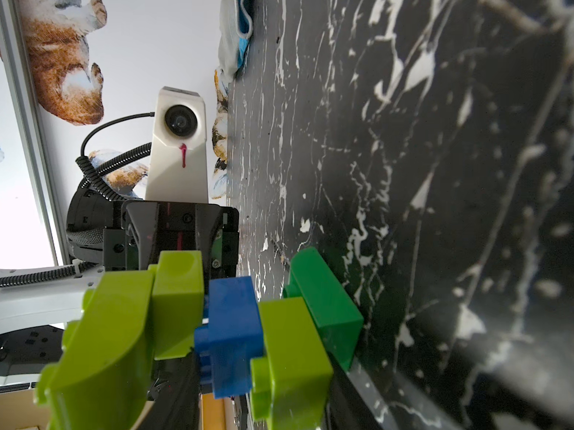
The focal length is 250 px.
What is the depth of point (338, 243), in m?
0.10
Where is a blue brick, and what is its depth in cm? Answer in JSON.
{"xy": [228, 342], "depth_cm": 7.8}
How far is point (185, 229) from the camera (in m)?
0.17
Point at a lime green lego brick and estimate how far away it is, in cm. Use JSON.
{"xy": [292, 374], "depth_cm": 6.9}
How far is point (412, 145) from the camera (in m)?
0.06
